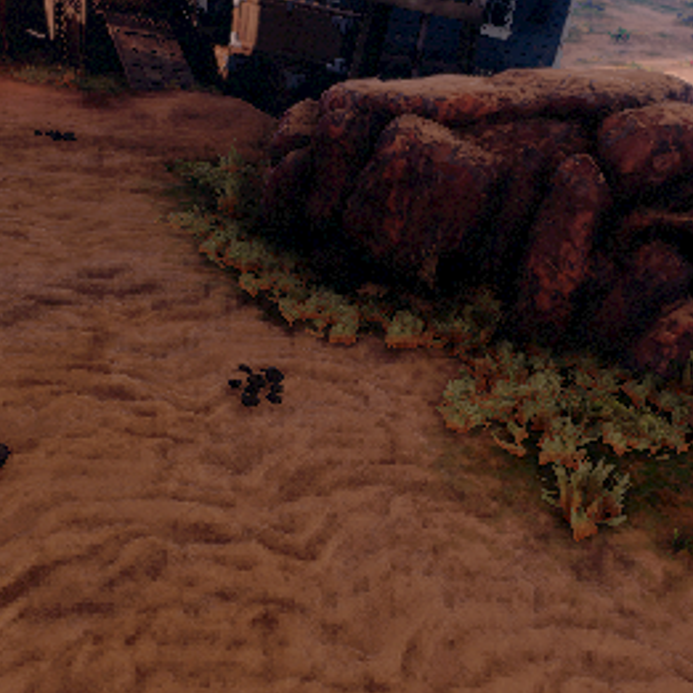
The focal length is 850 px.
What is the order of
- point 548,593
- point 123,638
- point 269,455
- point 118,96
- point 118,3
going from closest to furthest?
point 123,638 → point 548,593 → point 269,455 → point 118,96 → point 118,3

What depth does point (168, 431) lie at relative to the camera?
4.70 meters

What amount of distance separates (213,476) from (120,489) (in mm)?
474

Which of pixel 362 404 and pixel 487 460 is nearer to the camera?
pixel 487 460

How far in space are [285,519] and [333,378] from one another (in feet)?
5.69

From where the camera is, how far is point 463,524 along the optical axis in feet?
14.1

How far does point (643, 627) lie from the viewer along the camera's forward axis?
380cm

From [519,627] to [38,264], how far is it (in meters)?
4.70

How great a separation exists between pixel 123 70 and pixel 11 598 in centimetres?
1263

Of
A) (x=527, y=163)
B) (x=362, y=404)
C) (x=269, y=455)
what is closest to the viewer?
(x=269, y=455)

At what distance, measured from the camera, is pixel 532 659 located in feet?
11.4

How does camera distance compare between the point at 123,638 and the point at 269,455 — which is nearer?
the point at 123,638

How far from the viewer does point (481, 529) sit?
14.1 feet

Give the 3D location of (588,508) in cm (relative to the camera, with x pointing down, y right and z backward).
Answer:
(89, 130, -443)

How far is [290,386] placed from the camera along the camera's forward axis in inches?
215

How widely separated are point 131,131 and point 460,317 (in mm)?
6534

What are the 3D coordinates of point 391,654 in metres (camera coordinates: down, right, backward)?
(1.27, 0.19, -3.35)

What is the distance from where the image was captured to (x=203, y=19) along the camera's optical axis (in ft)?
49.1

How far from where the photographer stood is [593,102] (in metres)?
7.00

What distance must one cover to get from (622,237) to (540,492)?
289 centimetres

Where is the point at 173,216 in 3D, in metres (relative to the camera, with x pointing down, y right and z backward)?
(-1.17, -1.61, -8.26)

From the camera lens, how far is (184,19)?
15.4 m
